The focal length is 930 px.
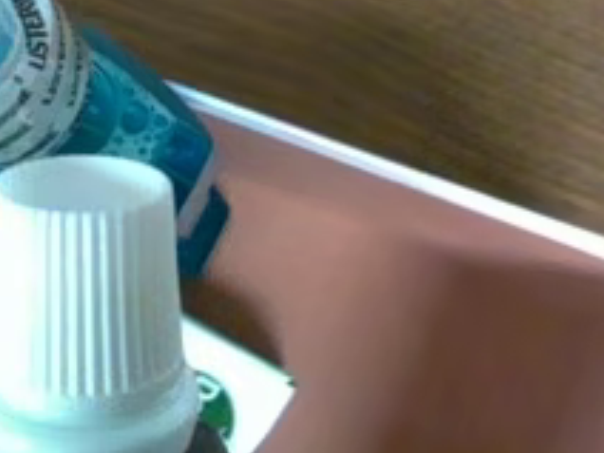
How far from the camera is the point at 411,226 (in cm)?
27.9

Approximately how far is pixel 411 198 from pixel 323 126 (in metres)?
0.08

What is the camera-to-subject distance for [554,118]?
1.038 feet

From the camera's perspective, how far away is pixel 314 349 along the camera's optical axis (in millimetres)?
303

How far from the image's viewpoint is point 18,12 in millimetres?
132

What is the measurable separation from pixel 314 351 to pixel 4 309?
0.23 m

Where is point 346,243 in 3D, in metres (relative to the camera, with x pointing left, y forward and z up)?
(-0.012, 0.305, -0.005)

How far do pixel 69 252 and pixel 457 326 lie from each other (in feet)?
0.78

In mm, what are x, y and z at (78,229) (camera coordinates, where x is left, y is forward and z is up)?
(18, 74, 0)

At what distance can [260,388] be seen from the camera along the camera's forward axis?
275 millimetres

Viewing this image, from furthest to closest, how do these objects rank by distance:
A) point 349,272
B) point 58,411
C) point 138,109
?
point 349,272 → point 138,109 → point 58,411

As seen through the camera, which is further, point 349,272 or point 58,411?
point 349,272

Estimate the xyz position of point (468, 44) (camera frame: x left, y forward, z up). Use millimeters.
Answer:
(-52, 318, 59)

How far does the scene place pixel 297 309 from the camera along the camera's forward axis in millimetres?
304

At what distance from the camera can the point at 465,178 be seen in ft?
1.02

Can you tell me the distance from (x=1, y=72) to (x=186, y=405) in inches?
2.79

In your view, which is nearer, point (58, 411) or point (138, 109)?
point (58, 411)

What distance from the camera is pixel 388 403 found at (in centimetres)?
30.1

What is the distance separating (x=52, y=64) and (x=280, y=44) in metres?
0.18

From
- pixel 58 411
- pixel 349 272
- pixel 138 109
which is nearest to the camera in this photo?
pixel 58 411

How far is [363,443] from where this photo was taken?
300 millimetres

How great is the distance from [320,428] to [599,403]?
0.08m
